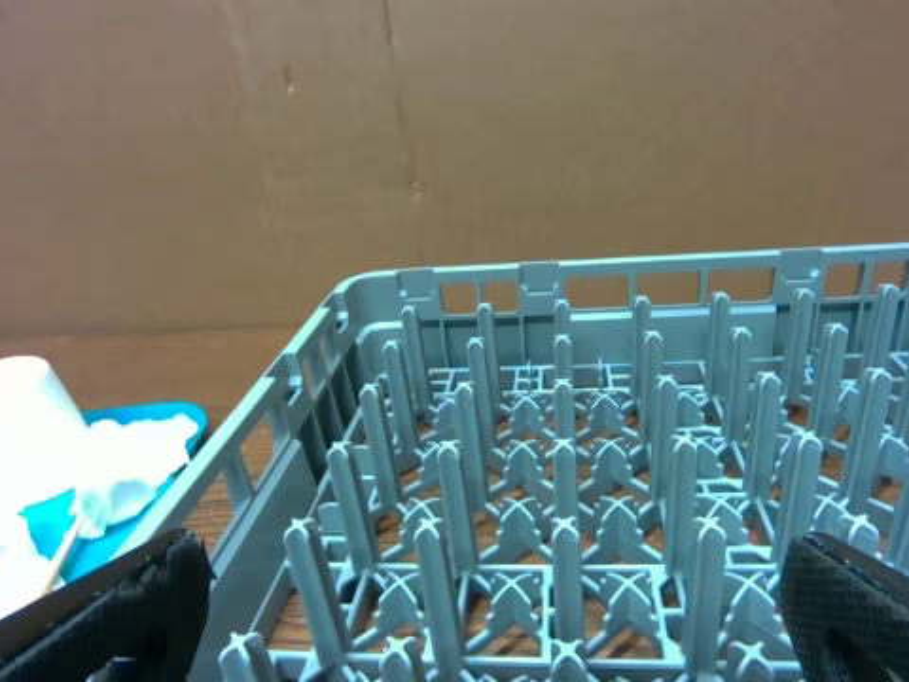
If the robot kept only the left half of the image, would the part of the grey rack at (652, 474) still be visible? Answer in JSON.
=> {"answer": "no"}
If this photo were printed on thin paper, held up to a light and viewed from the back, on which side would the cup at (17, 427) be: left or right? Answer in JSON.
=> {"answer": "right"}
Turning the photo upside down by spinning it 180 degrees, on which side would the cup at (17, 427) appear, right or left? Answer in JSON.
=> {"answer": "right"}
